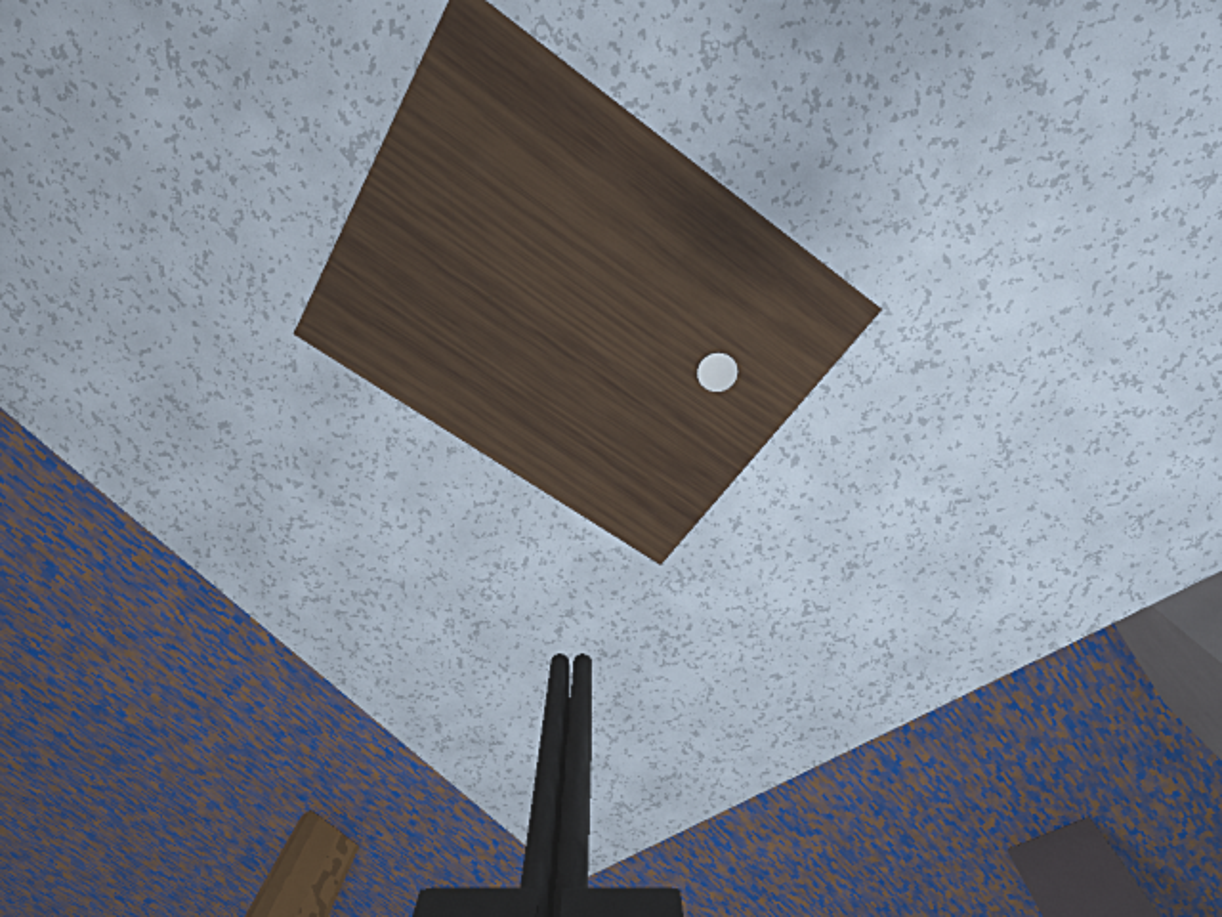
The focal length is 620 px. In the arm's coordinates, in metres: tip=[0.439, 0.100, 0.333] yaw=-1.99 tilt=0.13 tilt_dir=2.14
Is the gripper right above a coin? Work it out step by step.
Coin: at (716, 371)
Where the gripper would land: (628, 348)
Error right in the image ≈ 0.057 m
Error up in the image ≈ -0.013 m
Image right, in the arm's axes = (cos(yaw), sin(yaw)) = (cos(-1.99), sin(-1.99)) = (-0.407, -0.913)
Image up, in the arm's axes = (-sin(yaw), cos(yaw)) = (0.913, -0.407)
Move = error right × image right + error up × image up = 0.057 × (-0.407, -0.913) + (-0.013) × (0.913, -0.407) = (-0.035, -0.047) m
New position = tip + move = (0.439, 0.100) + (-0.035, -0.047) = (0.404, 0.053) m
Length of the move = √((-0.035)² + (-0.047)²) = 0.059 m
Lined up (within 0.02 m)? 0.059 ≥ 0.02, so no
